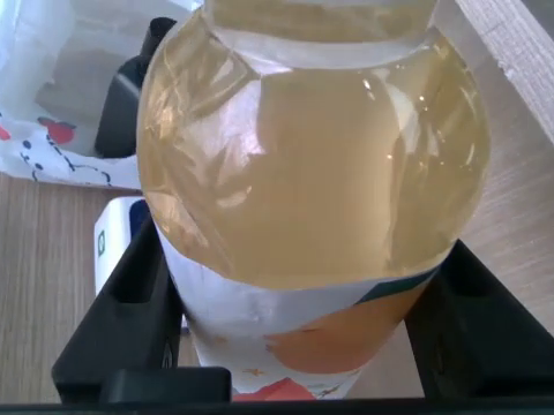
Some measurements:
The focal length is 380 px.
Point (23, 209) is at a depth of 26.4 centimetres.
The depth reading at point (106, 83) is 35.3 centimetres.
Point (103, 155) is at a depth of 31.3 centimetres.
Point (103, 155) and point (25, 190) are 6.7 centimetres apart.
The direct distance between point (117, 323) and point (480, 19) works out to 29.5 centimetres.
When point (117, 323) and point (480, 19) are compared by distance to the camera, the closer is point (117, 323).
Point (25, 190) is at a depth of 27.1 centimetres.
